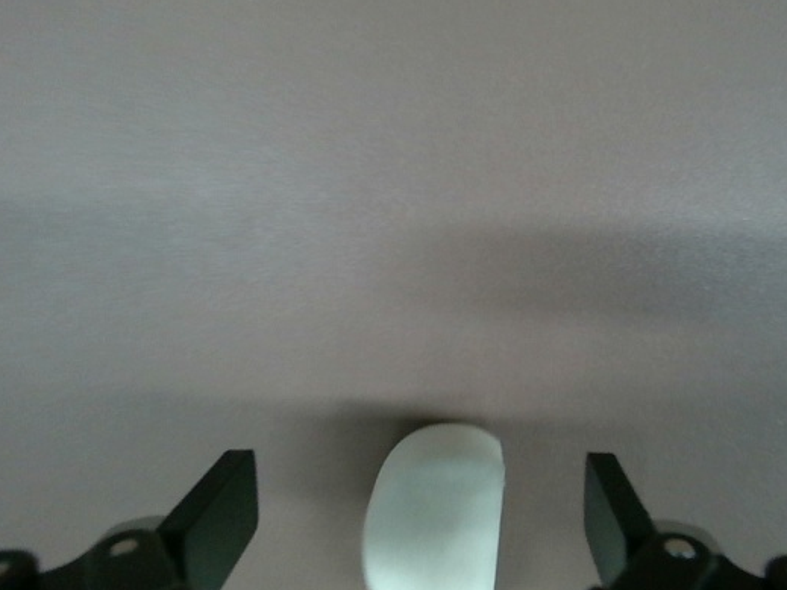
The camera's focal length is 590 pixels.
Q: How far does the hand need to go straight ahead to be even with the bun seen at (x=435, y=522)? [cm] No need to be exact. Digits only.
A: 1
